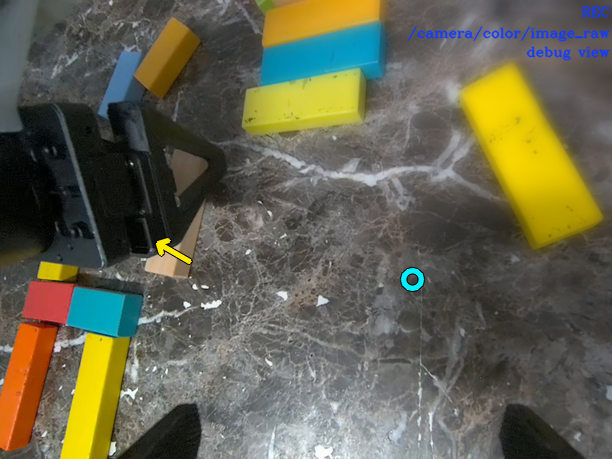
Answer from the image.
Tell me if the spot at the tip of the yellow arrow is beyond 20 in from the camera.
no
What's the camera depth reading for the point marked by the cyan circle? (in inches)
approx. 7.0 in
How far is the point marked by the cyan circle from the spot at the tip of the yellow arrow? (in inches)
approx. 5.4 in
